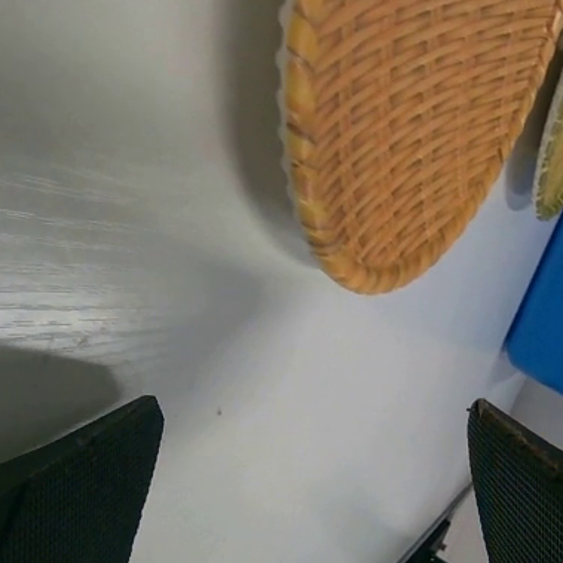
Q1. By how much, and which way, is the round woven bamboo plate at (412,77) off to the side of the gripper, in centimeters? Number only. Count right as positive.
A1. 3.0

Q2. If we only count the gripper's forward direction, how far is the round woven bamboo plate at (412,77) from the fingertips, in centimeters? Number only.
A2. 9.8

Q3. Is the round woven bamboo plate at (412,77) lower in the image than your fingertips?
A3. no

